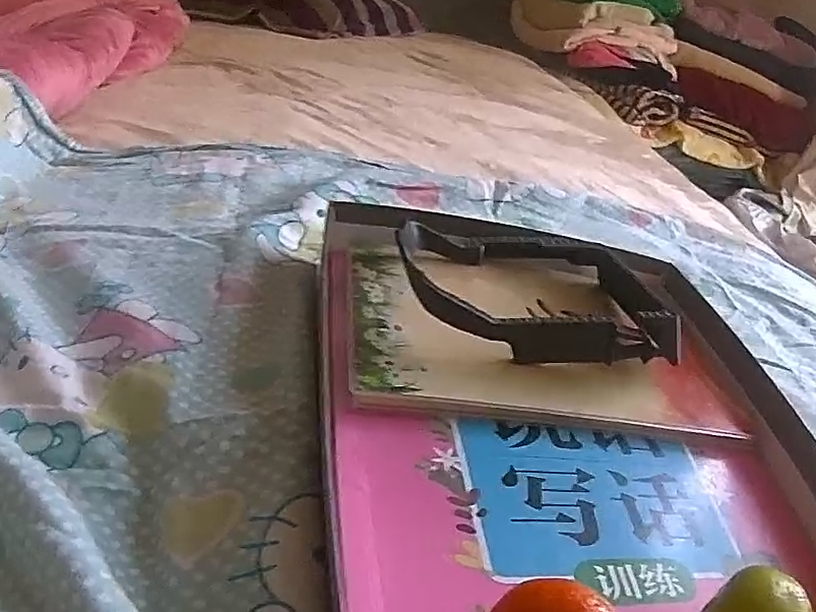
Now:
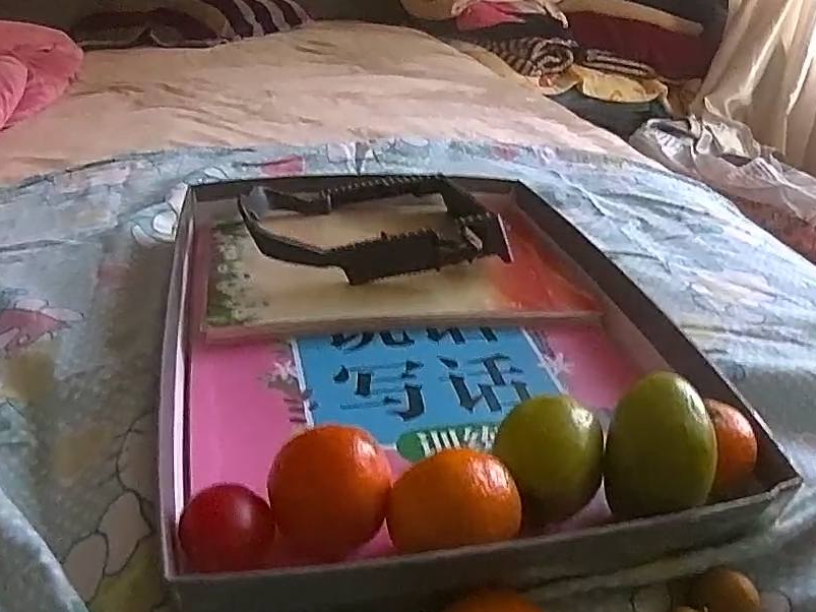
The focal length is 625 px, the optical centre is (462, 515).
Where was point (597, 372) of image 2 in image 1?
[755, 506]
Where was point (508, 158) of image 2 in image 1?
[641, 225]
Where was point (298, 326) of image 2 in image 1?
[460, 406]
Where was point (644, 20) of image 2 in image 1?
[751, 86]
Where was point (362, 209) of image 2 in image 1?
[513, 267]
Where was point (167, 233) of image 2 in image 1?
[294, 249]
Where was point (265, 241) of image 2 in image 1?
[430, 295]
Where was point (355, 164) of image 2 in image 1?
[492, 206]
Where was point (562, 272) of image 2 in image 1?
[717, 382]
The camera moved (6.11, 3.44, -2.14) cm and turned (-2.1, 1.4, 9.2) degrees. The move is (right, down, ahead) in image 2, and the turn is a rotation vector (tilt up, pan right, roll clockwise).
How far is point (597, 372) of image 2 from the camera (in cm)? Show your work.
In image 1: (755, 506)
Lens distortion: too large to triangulate
Estimated depth ≈ 29.4 cm
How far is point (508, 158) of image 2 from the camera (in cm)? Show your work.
In image 1: (641, 225)
Lens distortion: too large to triangulate
Estimated depth ≈ 51.2 cm
